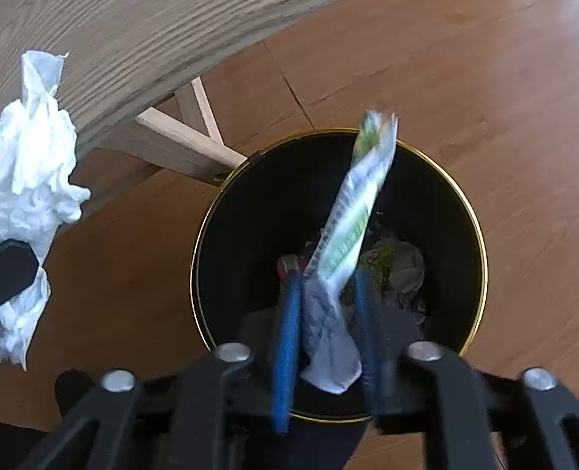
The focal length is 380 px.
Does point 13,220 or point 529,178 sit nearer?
point 13,220

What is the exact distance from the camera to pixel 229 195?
0.328m

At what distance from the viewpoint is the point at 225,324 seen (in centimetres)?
33.6

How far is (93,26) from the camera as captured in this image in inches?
6.16

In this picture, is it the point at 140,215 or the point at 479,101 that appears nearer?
the point at 479,101

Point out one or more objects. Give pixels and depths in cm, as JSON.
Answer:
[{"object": "bin", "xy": [255, 218], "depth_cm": 39.8}]

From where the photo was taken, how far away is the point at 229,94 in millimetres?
652

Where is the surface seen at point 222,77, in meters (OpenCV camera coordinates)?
(-0.134, -0.299, 0.667)

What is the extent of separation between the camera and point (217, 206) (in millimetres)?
323

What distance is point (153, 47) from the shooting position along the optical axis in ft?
0.457

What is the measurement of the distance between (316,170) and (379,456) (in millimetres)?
417

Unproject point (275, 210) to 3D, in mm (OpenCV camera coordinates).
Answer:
(-16, -28, 424)

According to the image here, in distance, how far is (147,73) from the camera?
136mm

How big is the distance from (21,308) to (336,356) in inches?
4.21

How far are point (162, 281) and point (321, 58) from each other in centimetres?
48.2

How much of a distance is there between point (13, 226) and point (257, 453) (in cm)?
42.5

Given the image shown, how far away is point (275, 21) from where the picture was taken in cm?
13.8

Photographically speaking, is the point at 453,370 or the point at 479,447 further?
the point at 453,370
